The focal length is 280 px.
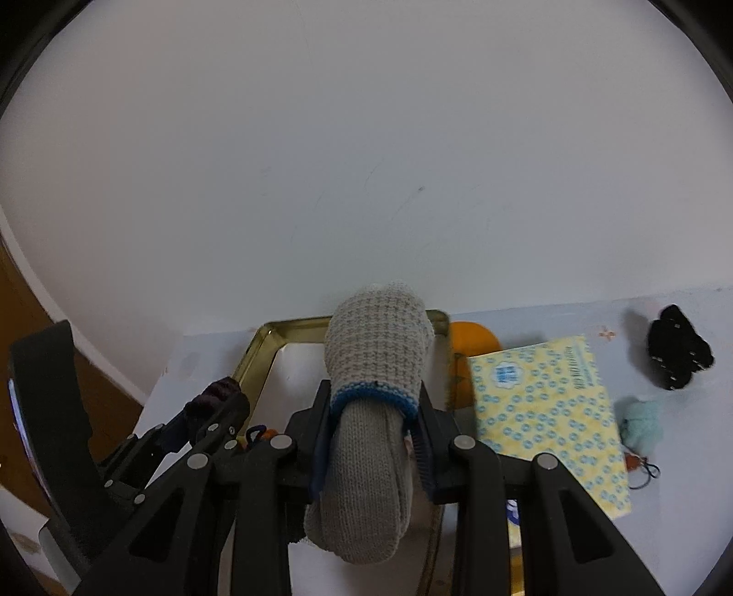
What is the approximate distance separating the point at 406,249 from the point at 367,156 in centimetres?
8.3

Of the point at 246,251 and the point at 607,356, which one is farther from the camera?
the point at 246,251

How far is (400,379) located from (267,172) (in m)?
0.190

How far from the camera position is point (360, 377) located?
0.098 meters

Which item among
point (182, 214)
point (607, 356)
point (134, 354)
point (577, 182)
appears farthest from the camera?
point (134, 354)

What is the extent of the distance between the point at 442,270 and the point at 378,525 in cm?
20.7

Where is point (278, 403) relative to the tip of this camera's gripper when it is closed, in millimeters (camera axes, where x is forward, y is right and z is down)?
(137, -92, 55)

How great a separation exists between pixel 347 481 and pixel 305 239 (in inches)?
8.00

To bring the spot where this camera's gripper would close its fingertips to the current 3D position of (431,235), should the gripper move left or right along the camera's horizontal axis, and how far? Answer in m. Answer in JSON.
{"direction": "right", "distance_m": 0.049}

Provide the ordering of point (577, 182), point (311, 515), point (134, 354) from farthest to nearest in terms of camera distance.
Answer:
point (134, 354)
point (577, 182)
point (311, 515)

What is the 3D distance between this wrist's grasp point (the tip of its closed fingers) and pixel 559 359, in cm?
14.2

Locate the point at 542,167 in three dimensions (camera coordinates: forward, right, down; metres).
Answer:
(0.153, 0.123, -0.103)

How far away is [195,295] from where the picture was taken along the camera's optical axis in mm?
309

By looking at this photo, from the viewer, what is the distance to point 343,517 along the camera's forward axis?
7.0cm

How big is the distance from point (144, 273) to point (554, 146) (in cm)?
46.2

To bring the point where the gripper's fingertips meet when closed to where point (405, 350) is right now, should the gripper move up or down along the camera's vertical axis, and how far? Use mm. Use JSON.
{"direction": "up", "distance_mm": 22}

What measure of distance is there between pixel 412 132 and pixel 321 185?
0.260ft

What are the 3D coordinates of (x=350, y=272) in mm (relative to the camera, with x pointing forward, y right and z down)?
(254, -17, -36)

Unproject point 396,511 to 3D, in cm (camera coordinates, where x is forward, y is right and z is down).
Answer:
(7.1, 0.9, 6.1)

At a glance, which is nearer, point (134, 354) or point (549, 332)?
point (549, 332)

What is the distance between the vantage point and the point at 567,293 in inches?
8.99

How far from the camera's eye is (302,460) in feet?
0.240

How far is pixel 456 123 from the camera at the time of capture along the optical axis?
0.149m

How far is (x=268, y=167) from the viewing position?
0.192 m

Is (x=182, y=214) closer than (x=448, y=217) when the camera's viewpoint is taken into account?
No

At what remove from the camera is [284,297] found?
0.289 meters

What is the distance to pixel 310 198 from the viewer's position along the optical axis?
0.209 meters
